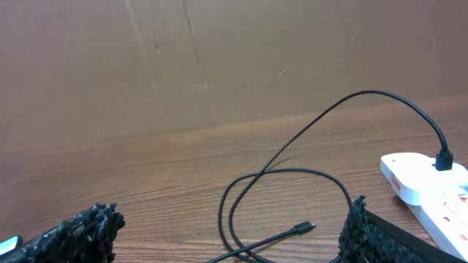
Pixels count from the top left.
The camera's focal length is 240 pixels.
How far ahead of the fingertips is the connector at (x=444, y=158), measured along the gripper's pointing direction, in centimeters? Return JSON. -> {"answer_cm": 15.1}
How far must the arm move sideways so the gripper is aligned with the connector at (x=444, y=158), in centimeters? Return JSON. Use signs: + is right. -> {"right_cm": 23.1}
